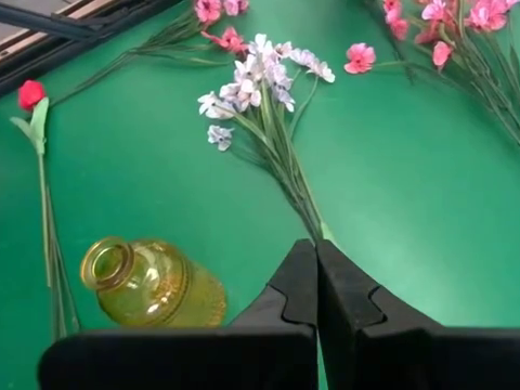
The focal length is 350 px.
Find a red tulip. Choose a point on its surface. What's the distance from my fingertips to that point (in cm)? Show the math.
Where the fingertips would meet: at (315, 256), depth: about 10.9 cm
Red tulip: at (31, 91), depth: about 52.6 cm
Forward = object depth - fingertip depth = 52.6 - 10.9 = 41.7 cm
Right of the fingertips: about -39.1 cm
Down from the fingertips: about -17.9 cm
Distance = sqrt(forward^2 + right^2 + down^2) = sqrt(41.7^2 + (-39.1)^2 + (-17.9)^2) = 59.9 cm
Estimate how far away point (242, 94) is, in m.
0.39
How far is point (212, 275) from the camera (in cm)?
31.7
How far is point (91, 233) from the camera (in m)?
0.39
